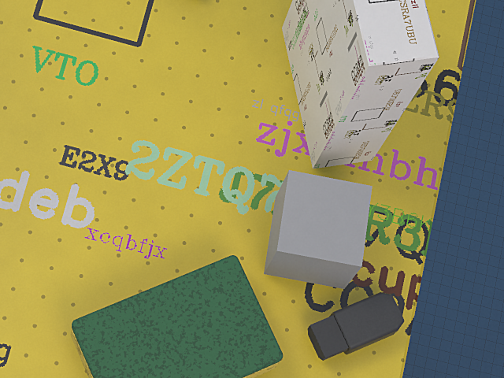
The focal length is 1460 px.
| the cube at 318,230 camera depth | 82.7 cm. |
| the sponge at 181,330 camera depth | 82.0 cm. |
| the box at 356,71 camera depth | 76.8 cm. |
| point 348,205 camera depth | 83.5 cm. |
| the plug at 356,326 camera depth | 84.6 cm. |
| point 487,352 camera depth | 172.2 cm. |
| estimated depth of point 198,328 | 82.2 cm. |
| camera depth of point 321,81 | 84.1 cm. |
